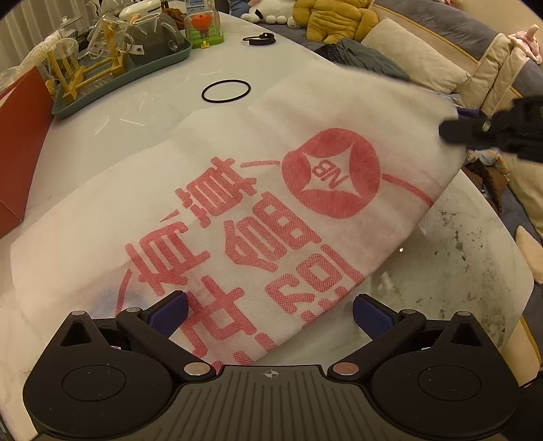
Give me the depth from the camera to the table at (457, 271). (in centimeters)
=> Roughly 17.2 cm.
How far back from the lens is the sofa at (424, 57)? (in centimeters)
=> It's about 74.1 cm away.
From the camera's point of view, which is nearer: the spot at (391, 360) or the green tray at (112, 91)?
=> The nearer one is the spot at (391, 360).
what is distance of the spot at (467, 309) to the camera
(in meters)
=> 0.157 m or so.
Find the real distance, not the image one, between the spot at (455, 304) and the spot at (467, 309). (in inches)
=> Best guess: 0.6 in.
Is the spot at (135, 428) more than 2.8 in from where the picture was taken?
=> No
